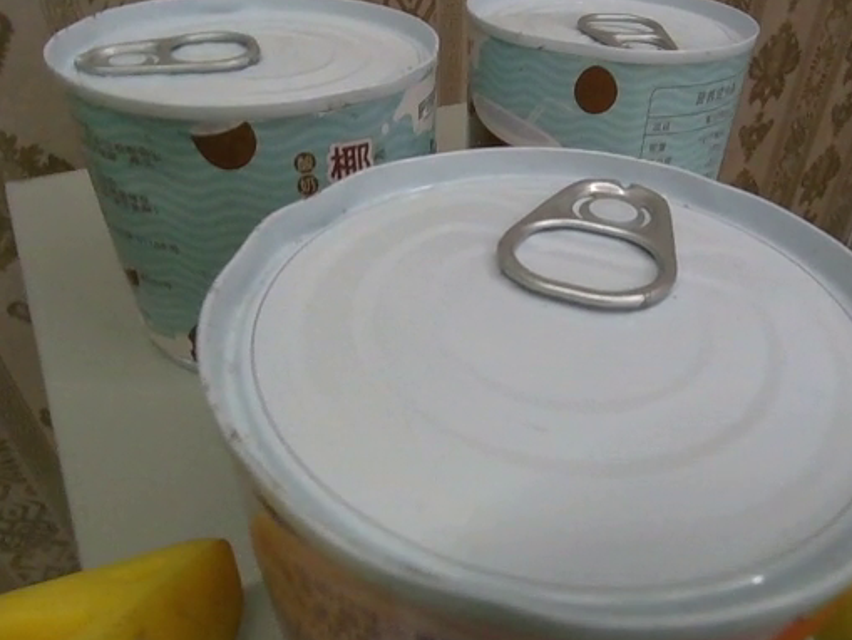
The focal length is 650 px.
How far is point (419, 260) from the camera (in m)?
0.08
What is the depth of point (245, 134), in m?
0.11
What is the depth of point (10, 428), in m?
0.37
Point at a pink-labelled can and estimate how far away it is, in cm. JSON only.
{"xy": [569, 411], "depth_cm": 6.3}
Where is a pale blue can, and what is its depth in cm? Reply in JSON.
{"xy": [236, 160], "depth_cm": 11.1}
